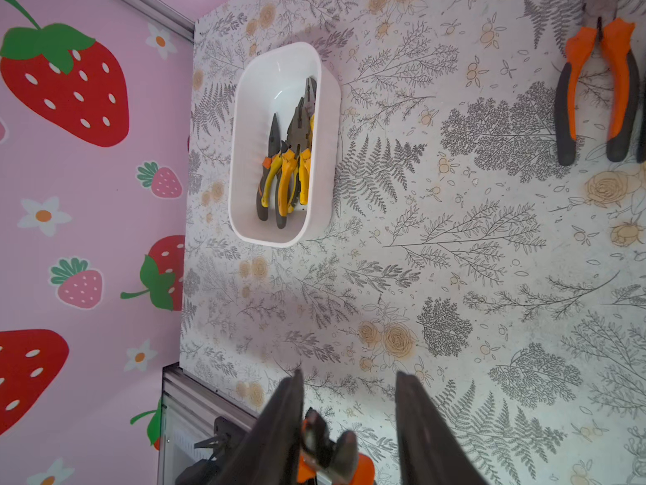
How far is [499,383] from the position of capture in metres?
0.28

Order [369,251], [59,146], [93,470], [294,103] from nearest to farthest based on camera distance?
[369,251] → [294,103] → [59,146] → [93,470]

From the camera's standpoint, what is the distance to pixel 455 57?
0.30 metres

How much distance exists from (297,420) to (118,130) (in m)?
0.70

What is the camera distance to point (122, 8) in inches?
22.54

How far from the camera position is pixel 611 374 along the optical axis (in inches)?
8.84

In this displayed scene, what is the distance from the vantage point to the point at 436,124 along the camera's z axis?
0.31m

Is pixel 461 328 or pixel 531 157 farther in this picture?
pixel 461 328

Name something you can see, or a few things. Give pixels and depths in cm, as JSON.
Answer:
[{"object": "white storage box", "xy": [277, 60], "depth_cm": 40.6}]

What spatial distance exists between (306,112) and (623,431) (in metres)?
0.46

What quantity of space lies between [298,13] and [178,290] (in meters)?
0.61

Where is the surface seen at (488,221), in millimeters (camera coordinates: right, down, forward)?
(176, -21, 281)

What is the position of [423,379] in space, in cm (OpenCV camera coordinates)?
(12.0, 15.0, 32.4)

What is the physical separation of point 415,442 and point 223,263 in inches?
21.32

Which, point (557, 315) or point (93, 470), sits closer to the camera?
point (557, 315)

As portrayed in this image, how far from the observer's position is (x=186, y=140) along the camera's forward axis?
0.70 metres

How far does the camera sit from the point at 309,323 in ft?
1.42

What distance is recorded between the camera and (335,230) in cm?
40.3
